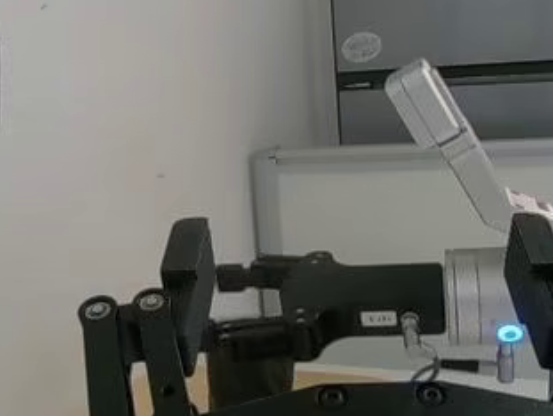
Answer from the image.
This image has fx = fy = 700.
Q: Where along the depth axis is the spot at pixel 43,272, counting from the camera? Give it in centimetres. Just the number.
A: 57.0
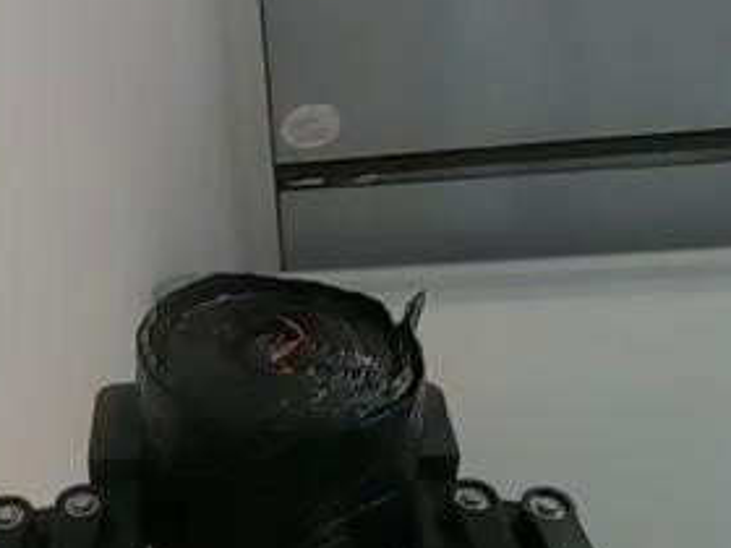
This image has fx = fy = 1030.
Q: Where along the depth axis is the spot at pixel 79,24, counting from the camera? Give it in centimetres. Just the number.
A: 80.3
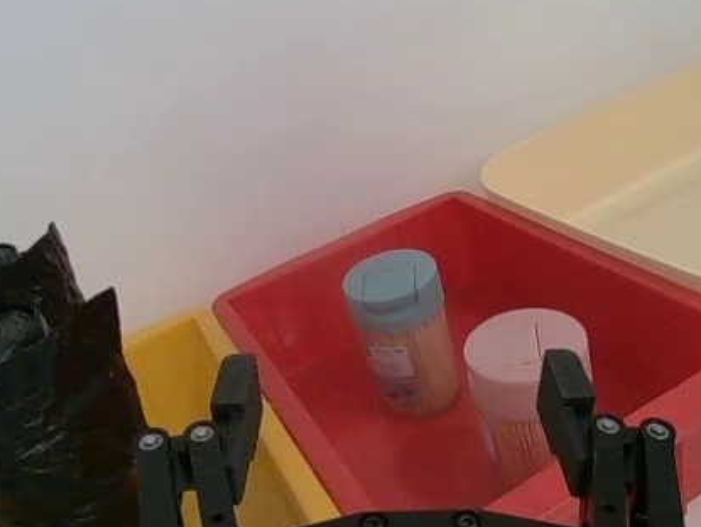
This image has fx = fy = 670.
Q: Where along the depth axis is the spot at pixel 179,370, counting from the camera? Give it in centimetres. Just the number.
A: 39.9
